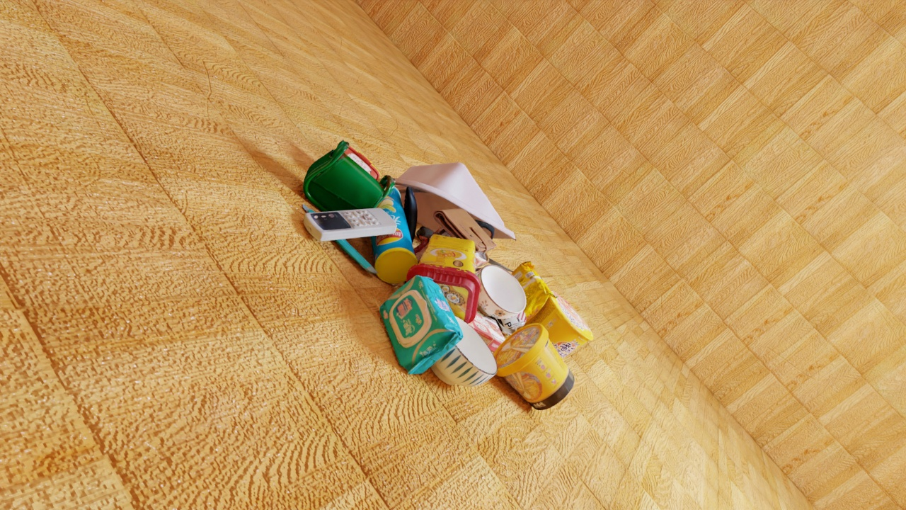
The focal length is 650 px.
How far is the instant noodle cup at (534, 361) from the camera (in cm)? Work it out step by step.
Opposite edges: (512, 334), (553, 405)
True size across the line of sight ≈ 14.5 cm
Apparent size = √((553 − 512)² + (405 − 334)²) = 82 px
Distance = focal length × true size / apparent size = 650 × 14.5 / 82 = 114.9 cm
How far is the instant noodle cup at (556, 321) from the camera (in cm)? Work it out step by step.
Opposite edges: (547, 299), (590, 340)
True size across the line of sight ≈ 13.0 cm
Apparent size = √((590 − 547)² + (340 − 299)²) = 59 px
Distance = focal length × true size / apparent size = 650 × 13.0 / 59 = 143.2 cm
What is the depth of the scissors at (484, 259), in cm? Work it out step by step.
Opposite edges: (415, 254), (508, 267)
True size across the line of sight ≈ 19.5 cm
Apparent size = √((508 − 415)² + (267 − 254)²) = 94 px
Distance = focal length × true size / apparent size = 650 × 19.5 / 94 = 134.8 cm
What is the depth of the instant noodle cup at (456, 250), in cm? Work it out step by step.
Opposite edges: (415, 247), (488, 261)
True size across the line of sight ≈ 14.2 cm
Apparent size = √((488 − 415)² + (261 − 247)²) = 74 px
Distance = focal length × true size / apparent size = 650 × 14.2 / 74 = 124.7 cm
